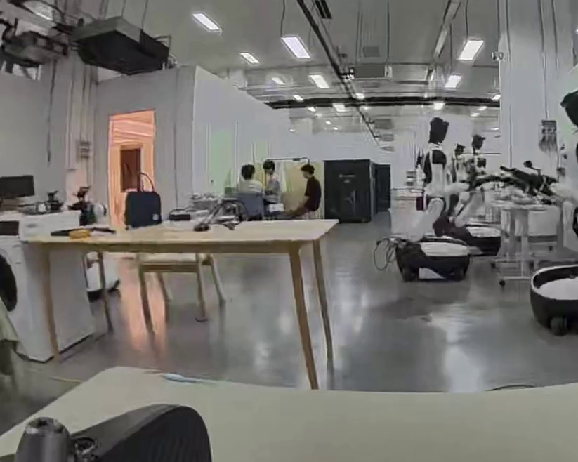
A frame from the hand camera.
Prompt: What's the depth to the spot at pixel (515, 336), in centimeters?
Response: The spot at pixel (515, 336) lies at roughly 211cm from the camera.

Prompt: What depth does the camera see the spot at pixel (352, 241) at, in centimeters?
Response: From the lens, the spot at pixel (352, 241) is about 608cm away.

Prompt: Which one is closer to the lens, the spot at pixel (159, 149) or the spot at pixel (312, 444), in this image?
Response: Of the spot at pixel (159, 149) and the spot at pixel (312, 444), the shallower in depth is the spot at pixel (312, 444).

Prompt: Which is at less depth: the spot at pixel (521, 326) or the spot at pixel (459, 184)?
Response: In the comparison between the spot at pixel (521, 326) and the spot at pixel (459, 184), the closer to the camera is the spot at pixel (521, 326).

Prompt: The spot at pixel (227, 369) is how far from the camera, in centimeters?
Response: The spot at pixel (227, 369) lies at roughly 220cm from the camera.

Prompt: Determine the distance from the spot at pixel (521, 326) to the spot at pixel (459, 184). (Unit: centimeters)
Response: The spot at pixel (521, 326) and the spot at pixel (459, 184) are 154cm apart.

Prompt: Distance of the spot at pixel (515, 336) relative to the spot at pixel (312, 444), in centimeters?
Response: The spot at pixel (312, 444) and the spot at pixel (515, 336) are 192cm apart.

